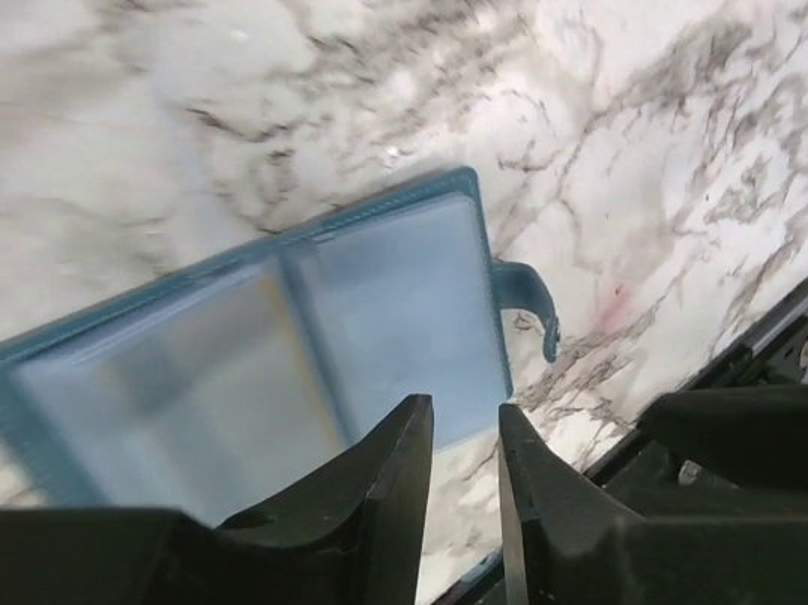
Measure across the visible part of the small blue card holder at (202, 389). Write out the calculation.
True span ≈ 16.7 cm
Edges: (23, 463), (538, 275)
Span in the image = √((538 - 23)² + (463 - 275)²) = 548 px
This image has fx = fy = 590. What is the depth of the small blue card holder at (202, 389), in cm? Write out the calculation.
Distance = focal length · true span / span in the image = 590 · 16.7 / 548 = 18.0 cm
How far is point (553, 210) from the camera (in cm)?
25.8
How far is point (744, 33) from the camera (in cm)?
30.7
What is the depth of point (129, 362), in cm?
14.9
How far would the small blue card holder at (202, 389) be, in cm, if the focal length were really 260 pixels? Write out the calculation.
Distance = focal length · true span / span in the image = 260 · 16.7 / 548 = 7.9 cm
